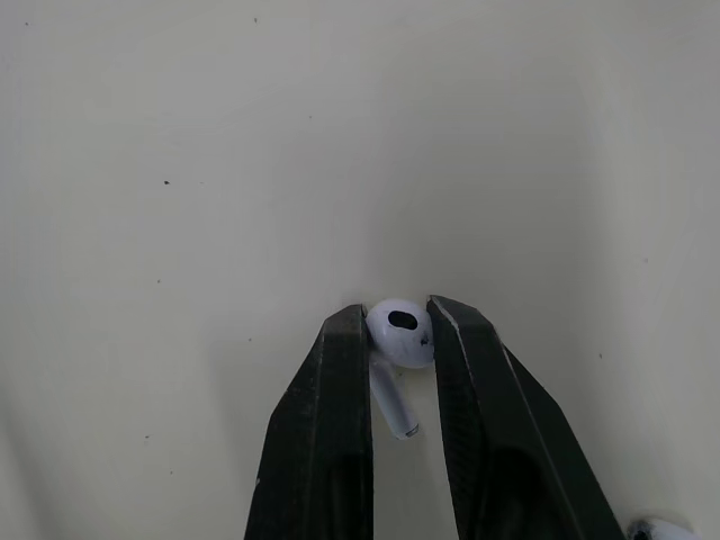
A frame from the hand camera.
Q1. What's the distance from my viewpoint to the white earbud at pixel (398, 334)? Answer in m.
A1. About 0.095 m.

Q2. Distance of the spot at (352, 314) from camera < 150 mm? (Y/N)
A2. Y.

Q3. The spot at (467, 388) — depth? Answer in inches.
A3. About 2.7 in.

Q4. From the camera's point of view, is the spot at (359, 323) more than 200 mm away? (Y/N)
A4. N.

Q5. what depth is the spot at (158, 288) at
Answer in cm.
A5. About 9.9 cm.

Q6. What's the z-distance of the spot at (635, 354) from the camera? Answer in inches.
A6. About 4.0 in.

